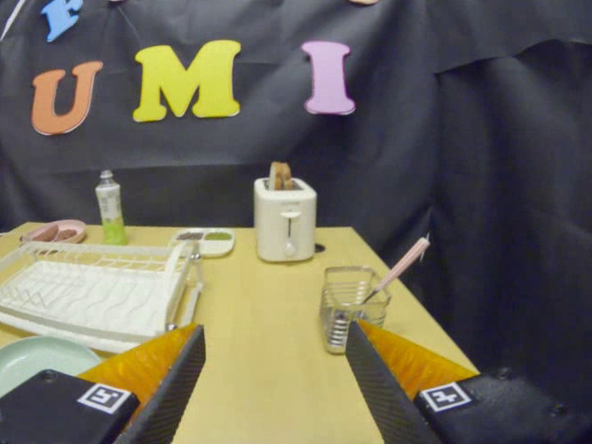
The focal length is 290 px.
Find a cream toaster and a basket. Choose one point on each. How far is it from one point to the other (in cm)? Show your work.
Cream toaster: at (284, 206), depth ≈ 57.4 cm
Basket: at (90, 295), depth ≈ 40.9 cm
Offset in the image plane ≈ 39.1 cm
Depth offset = 57.4 − 40.9 = 16.5 cm
Straight-line distance = √(offset in the image plane² + depth offset²) = √(39.1² + 16.5²) = 42.4 cm
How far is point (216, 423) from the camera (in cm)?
20.3
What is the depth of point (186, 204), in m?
0.857
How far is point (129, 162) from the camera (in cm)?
78.9
